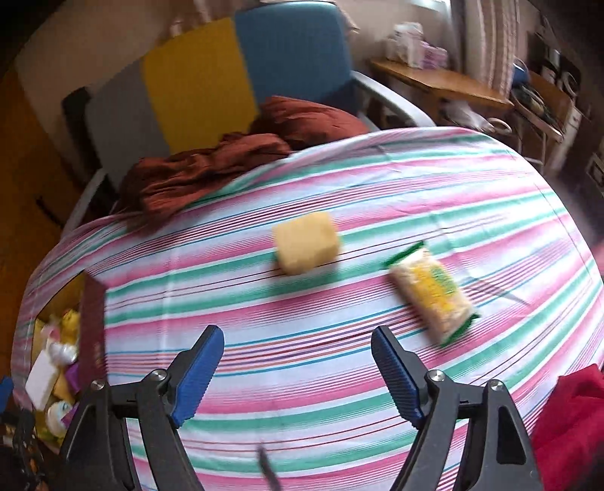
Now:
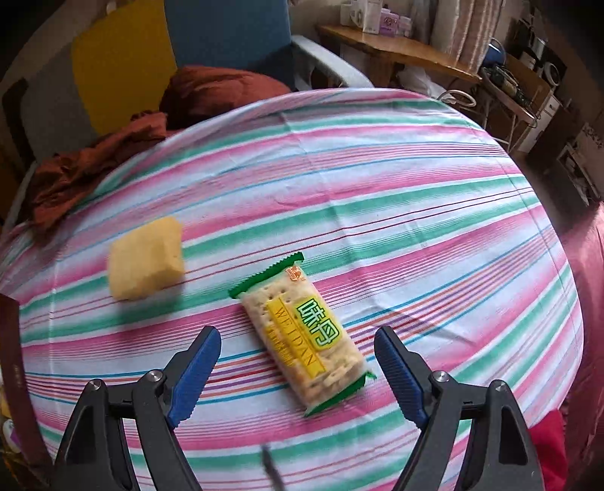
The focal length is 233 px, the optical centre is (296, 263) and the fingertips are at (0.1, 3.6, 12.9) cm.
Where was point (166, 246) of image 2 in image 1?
[331, 231]
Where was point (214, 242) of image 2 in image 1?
[357, 234]
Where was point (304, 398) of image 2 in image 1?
[441, 330]
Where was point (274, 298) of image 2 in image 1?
[415, 267]
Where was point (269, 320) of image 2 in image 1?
[415, 280]
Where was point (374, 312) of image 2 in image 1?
[468, 280]
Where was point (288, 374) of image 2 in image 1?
[428, 315]
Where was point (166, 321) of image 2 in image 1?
[323, 290]
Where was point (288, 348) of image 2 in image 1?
[428, 296]
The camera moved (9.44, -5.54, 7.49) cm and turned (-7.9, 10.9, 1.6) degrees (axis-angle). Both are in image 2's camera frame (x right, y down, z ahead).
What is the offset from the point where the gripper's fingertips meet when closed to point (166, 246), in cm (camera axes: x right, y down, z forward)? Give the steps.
In image 1: (331, 231)
Lens distortion: too large to triangulate
Depth by eye ≈ 16.2 cm
Right of the camera ≈ -10.2 cm
Down from the camera ≈ -1.3 cm
Offset = (right, down, depth) - fingertips = (-10.2, -1.3, 16.2) - (0.1, 3.6, 12.9) = (-10.3, -4.9, 3.3) cm
Would the fingertips close on that exact spot? no
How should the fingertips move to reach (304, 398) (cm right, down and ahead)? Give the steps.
In image 1: (441, 330)
Lens distortion: large, but it mostly cancels out here
With the camera's turn undone = (441, 330) rotated by (7.9, -10.9, -1.6) degrees = (384, 289)
Disparity in y = 289 - 398 = -109 px
Pixels from centre = 289 - 263 = 26 px
Depth = (focal length × move down - pixels from centre × move ahead) / disparity = (233 × (-5.54) - 26 × 7.49) / (-109) = (-1290.82 - 194.74) / (-109) = -1485.56 / (-109) = 13.6 cm
Right of the camera ≈ 0.5 cm
Down from the camera ≈ 8.9 cm
Offset = (right, down, depth) - fingertips = (0.5, 8.9, 13.6) - (0.1, 3.6, 12.9) = (0.4, 5.3, 0.7) cm
Would the fingertips close on that exact spot? no
